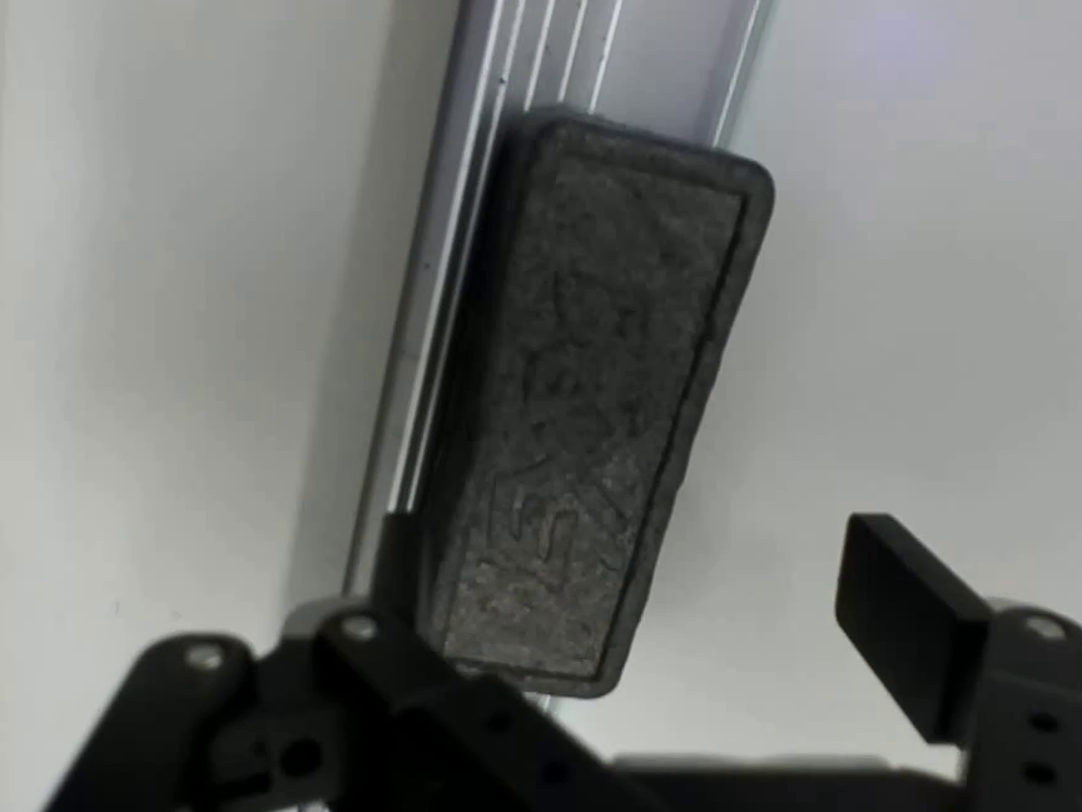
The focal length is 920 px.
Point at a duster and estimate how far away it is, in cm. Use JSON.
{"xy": [607, 401], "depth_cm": 19.2}
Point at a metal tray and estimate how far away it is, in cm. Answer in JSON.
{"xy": [576, 55], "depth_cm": 20.4}
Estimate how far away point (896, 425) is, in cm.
22.0
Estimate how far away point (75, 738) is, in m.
0.41
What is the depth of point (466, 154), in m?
0.17
